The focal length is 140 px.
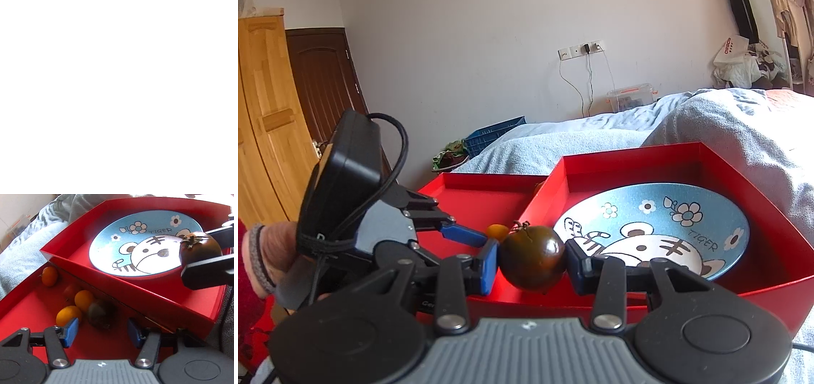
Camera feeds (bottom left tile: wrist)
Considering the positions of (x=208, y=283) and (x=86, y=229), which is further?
(x=86, y=229)

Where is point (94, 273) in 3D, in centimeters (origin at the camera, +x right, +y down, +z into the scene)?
(-2.5, -1.7, 15.7)

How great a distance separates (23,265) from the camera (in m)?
0.323

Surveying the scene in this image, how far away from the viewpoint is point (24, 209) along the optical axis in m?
1.404

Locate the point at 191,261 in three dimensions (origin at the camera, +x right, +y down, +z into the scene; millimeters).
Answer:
(52, -18, 88)

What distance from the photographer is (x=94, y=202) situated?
0.351m

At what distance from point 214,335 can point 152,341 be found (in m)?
0.108

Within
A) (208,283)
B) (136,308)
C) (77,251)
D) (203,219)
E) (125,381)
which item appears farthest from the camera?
(77,251)

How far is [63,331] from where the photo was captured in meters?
0.105

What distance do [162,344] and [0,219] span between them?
6.658 feet

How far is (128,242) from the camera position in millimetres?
278

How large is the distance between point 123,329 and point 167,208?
0.266 meters

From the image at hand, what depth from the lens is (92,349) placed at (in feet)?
0.541

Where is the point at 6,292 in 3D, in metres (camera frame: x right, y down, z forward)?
(-0.271, 0.009, 0.273)

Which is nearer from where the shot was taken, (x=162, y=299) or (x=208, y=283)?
(x=208, y=283)

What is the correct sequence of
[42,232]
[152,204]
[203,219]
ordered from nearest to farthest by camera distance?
1. [203,219]
2. [152,204]
3. [42,232]

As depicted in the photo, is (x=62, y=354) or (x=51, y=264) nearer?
(x=62, y=354)

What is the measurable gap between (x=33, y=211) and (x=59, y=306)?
6.578 feet

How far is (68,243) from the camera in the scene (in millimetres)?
316

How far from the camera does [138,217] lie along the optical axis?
29.4 cm

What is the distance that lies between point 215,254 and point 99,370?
0.101 metres

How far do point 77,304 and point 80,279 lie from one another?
42mm

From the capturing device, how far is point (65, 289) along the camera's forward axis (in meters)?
0.252
